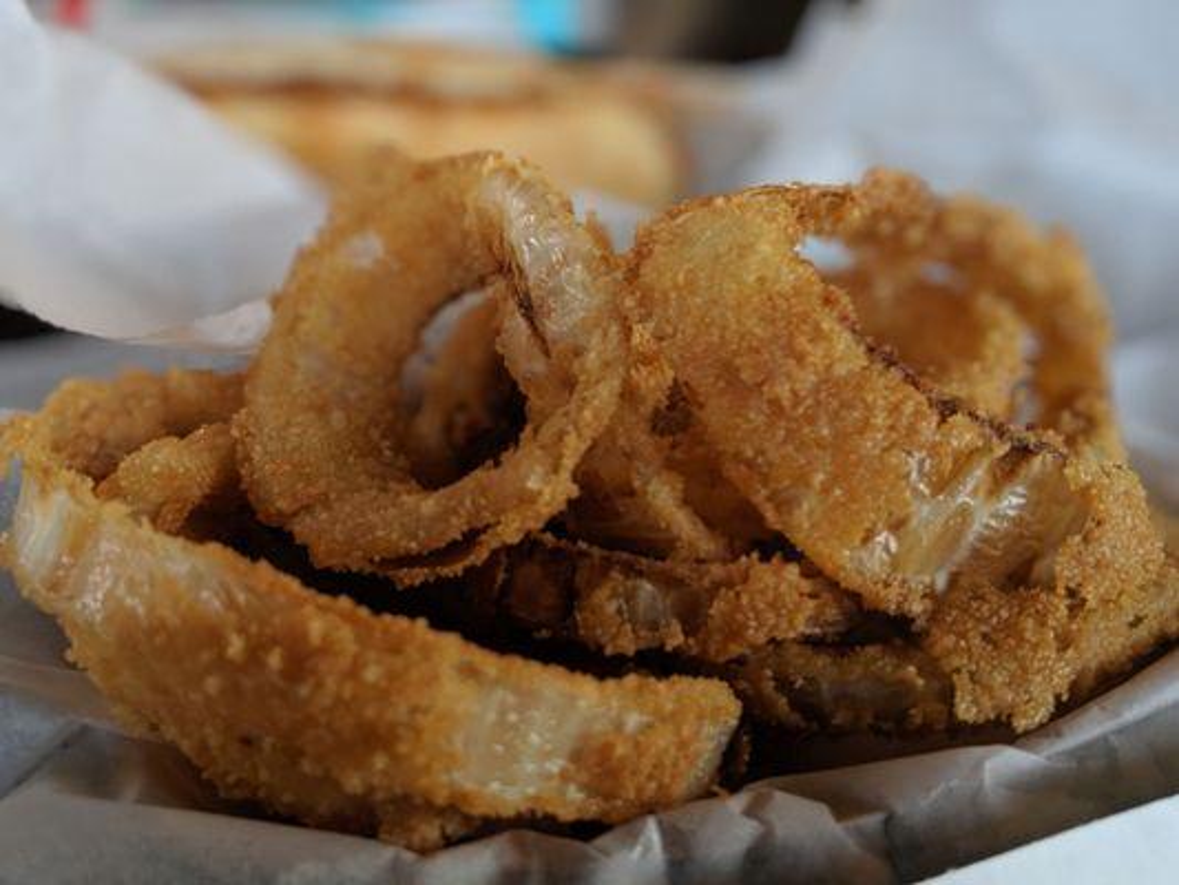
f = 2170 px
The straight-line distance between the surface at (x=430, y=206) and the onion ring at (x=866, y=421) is 2.8 inches.
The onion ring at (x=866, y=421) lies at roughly 10.3 inches from the camera.
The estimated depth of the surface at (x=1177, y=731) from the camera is 10.6 inches.
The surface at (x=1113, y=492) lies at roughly 10.5 inches from the camera.
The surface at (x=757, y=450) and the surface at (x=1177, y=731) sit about 2.5 inches from each other.
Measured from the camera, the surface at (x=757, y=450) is 10.3 inches away.
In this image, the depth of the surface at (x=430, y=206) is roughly 11.6 inches.
